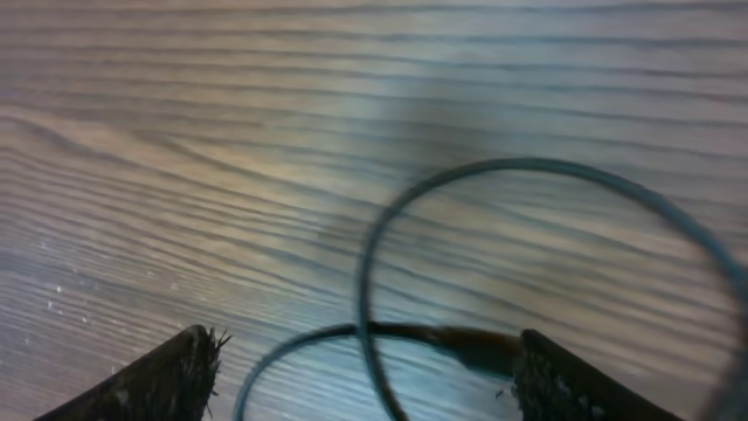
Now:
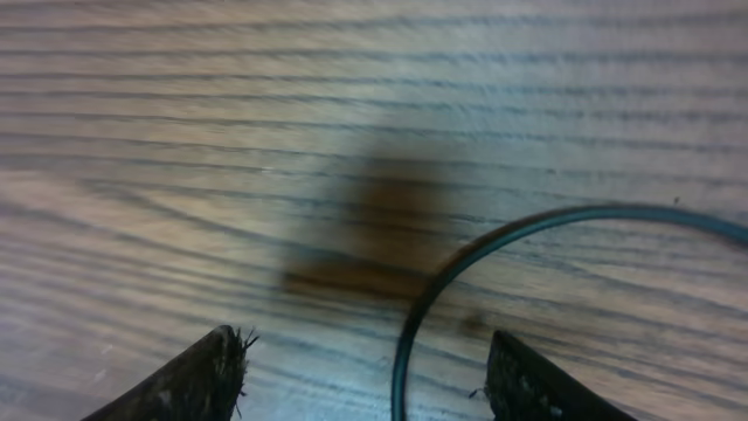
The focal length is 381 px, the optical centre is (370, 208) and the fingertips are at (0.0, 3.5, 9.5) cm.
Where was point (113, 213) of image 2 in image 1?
[156, 156]
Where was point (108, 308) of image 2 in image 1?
[154, 226]
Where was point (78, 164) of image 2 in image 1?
[131, 118]
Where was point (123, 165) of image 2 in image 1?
[162, 119]
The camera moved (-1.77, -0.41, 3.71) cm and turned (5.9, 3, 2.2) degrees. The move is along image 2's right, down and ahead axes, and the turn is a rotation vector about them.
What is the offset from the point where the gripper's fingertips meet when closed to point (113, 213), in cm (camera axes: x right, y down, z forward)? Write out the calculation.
In image 1: (156, 156)
Lens distortion: small
With the camera's turn undone = (156, 156) rotated by (-5.9, -3, -2.2) degrees = (130, 203)
Disparity in x = 130 - 113 = 17 px
Pixels from centre = 130 - 370 = -240 px
Depth = (focal length * move right - pixels from centre * move ahead) / disparity = (381 * (-1.77) - (-240) * 3.71) / 17 = (-674.37 - (-890.4)) / 17 = 216.03 / 17 = 12.7 cm
Right of the camera = (x - centre x) * depth / focal length = (113 - 370) * 12.7 / 381 = -8.6 cm
Down from the camera = (y - centre y) * depth / focal length = (213 - 208) * 12.7 / 381 = 0.2 cm
Offset = (right, down, depth) - fingertips = (-8.6, 0.2, 12.7) - (0.0, 3.5, 9.5) = (-8.6, -3.3, 3.2) cm
Between the fingers? no
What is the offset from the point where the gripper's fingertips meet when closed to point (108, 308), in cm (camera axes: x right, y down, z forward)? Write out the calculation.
In image 1: (154, 226)
Lens distortion: small
With the camera's turn undone = (154, 226) rotated by (-5.9, -3, -2.2) degrees = (126, 276)
Disparity in y = 276 - 308 = -32 px
Pixels from centre = 276 - 208 = 68 px
Depth = (focal length * move down - pixels from centre * move ahead) / disparity = (381 * (-0.41) - 68 * 3.71) / (-32) = (-156.21 - 252.28) / (-32) = -408.49 / (-32) = 12.8 cm
Right of the camera = (x - centre x) * depth / focal length = (108 - 370) * 12.8 / 381 = -8.8 cm
Down from the camera = (y - centre y) * depth / focal length = (308 - 208) * 12.8 / 381 = 3.4 cm
Offset = (right, down, depth) - fingertips = (-8.8, 3.4, 12.8) - (0.0, 3.5, 9.5) = (-8.8, -0.1, 3.3) cm
Between the fingers? no
